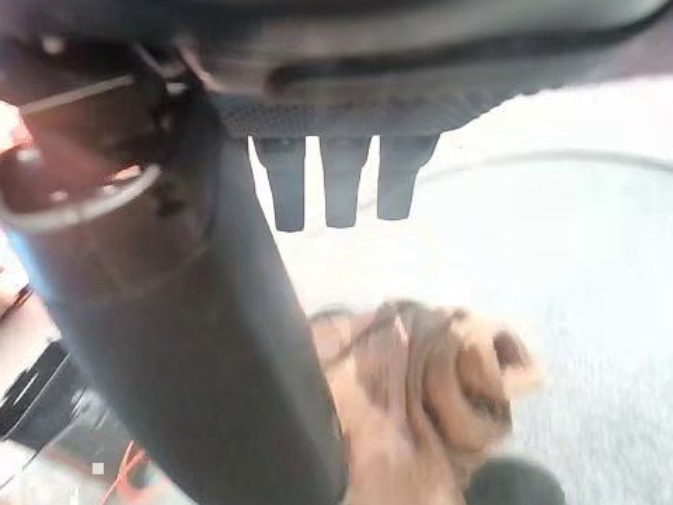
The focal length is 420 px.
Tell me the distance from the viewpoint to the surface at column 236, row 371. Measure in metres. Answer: Approx. 0.082 m
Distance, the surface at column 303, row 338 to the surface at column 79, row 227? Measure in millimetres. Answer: Approx. 57 mm
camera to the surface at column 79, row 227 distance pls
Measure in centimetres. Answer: Approx. 5.8 cm
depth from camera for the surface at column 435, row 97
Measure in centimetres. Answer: Approx. 6.3 cm
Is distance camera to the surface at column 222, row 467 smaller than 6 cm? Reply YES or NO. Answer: NO
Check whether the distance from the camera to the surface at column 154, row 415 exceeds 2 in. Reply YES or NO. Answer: YES
